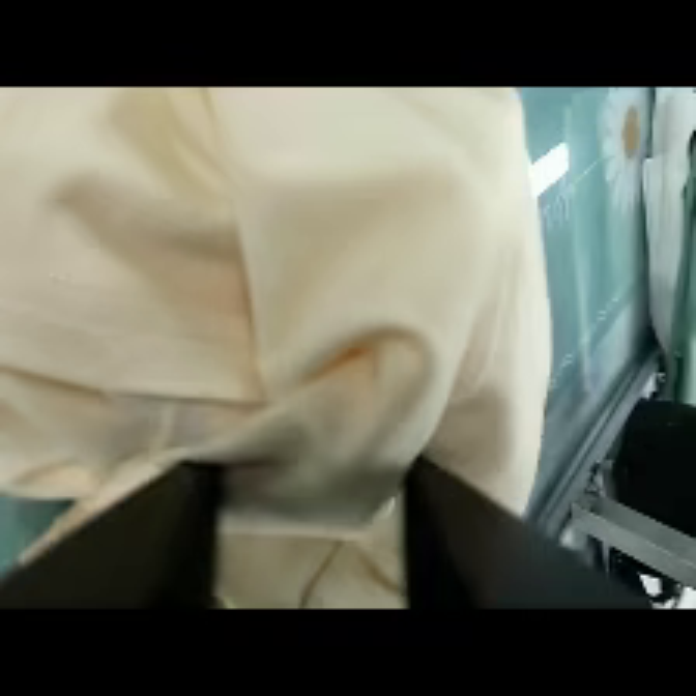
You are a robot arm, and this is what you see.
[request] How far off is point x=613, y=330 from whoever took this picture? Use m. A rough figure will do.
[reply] Around 0.57 meters.
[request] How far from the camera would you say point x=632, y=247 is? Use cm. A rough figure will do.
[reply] It's roughly 58 centimeters from the lens.
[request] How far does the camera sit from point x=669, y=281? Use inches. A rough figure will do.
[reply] 24 inches from the camera.
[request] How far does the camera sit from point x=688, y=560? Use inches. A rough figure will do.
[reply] That's 18 inches.
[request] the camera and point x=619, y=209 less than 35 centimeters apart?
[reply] No
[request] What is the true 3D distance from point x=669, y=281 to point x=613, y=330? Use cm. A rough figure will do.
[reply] 9 centimeters
